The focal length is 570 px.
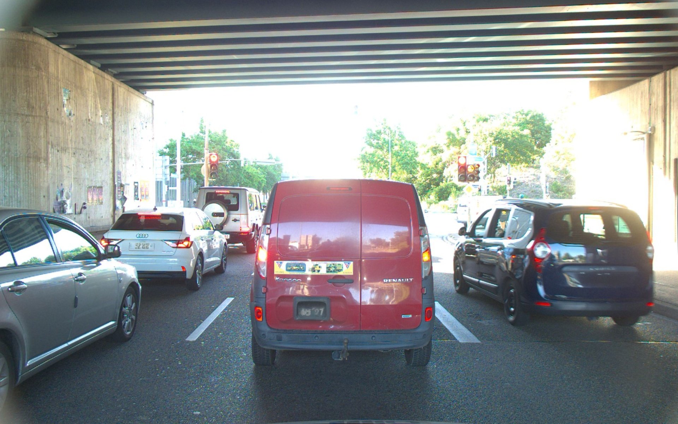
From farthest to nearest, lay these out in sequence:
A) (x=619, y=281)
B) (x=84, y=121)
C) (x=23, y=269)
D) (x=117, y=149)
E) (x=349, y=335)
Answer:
(x=117, y=149), (x=84, y=121), (x=619, y=281), (x=349, y=335), (x=23, y=269)

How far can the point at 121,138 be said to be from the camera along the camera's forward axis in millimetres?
16946

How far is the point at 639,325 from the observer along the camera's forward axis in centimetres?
725

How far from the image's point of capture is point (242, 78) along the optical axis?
18.4m

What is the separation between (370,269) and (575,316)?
2986 millimetres

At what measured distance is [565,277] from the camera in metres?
6.66

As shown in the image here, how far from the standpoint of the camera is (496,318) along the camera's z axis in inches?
314

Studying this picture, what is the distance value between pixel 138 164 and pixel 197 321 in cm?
1210

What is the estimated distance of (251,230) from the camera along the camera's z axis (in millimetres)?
17067

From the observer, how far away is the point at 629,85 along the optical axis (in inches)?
744

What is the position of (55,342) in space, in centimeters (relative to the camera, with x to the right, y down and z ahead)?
(-237, 105, 467)

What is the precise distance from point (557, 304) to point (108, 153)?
13240 mm

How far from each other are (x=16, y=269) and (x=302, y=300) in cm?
239

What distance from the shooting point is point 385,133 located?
73843 millimetres

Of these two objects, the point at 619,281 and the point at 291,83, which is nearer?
the point at 619,281

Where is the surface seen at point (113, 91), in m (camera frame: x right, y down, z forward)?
(-6.65, -3.21, 16.42)

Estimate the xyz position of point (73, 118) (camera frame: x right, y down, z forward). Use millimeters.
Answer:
(-6535, -2070, 13759)

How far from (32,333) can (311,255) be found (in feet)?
7.32

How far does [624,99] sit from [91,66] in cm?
1495

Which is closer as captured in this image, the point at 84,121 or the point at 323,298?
the point at 323,298

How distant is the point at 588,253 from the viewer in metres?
6.60

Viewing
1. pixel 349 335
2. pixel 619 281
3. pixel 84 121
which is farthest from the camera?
pixel 84 121
